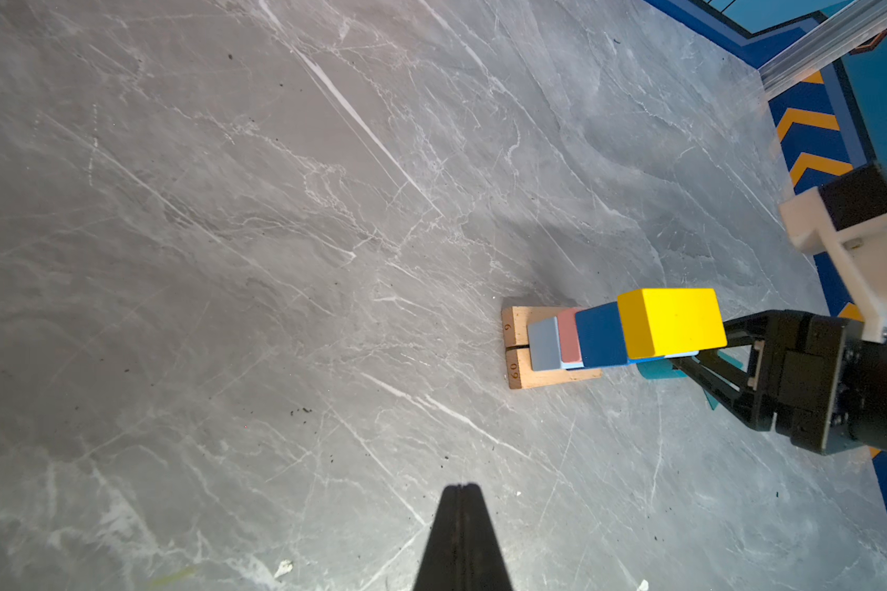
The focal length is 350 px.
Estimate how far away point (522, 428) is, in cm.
24.1
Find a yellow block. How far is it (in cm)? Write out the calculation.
Position in the image: (672, 321)
Edge pixels: (667, 289), (676, 353)
Size in the image = √((676 − 667)² + (353 − 289)²) = 65 px
Actual size ≈ 2.9 cm
Distance from the camera = focal length × actual size / size in the image = 350 × 2.9 / 65 = 15.6 cm
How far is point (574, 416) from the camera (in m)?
0.26
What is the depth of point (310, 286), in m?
0.20
